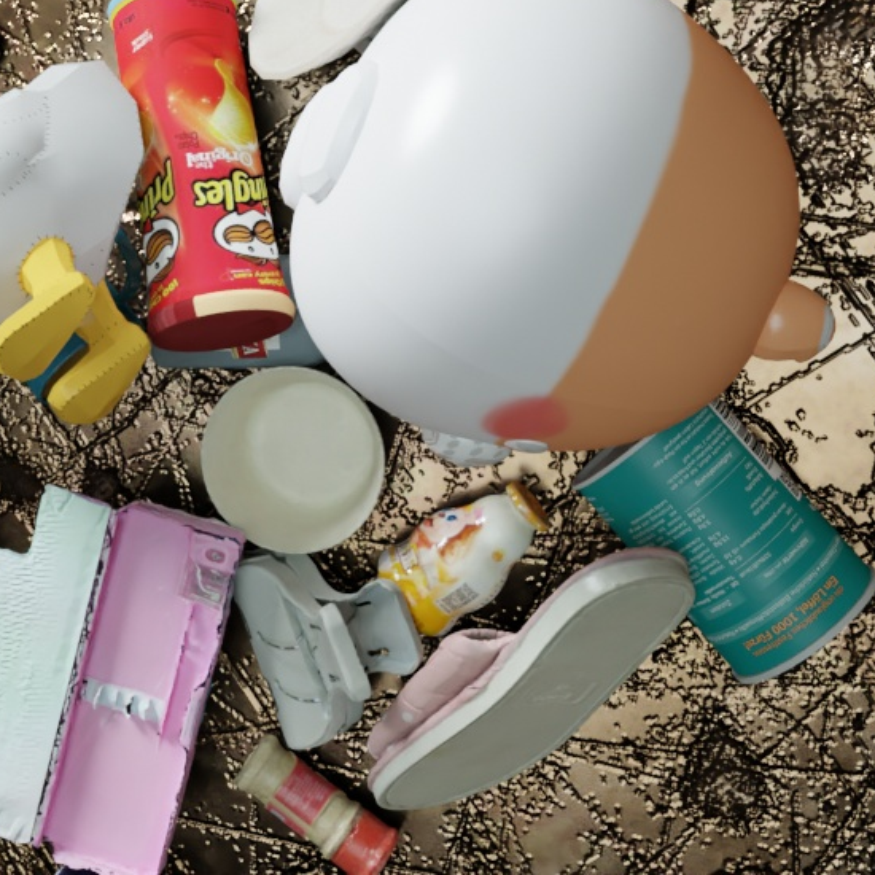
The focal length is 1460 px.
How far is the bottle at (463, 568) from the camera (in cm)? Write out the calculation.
Opposite edges: (404, 600), (538, 500)
Physical size ≈ 10.2 cm
Apparent size = √((538 − 404)² + (600 − 500)²) = 167 px
Distance from the camera = focal length × physical size ÷ apparent size = 1460 × 10.2 ÷ 167 = 89.2 cm
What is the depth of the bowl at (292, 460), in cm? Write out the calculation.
Opposite edges: (292, 366), (292, 554)
Physical size ≈ 11.8 cm
Apparent size = 554 − 366 = 188 px
Distance from the camera = focal length × physical size ÷ apparent size = 1460 × 11.8 ÷ 188 = 91.6 cm
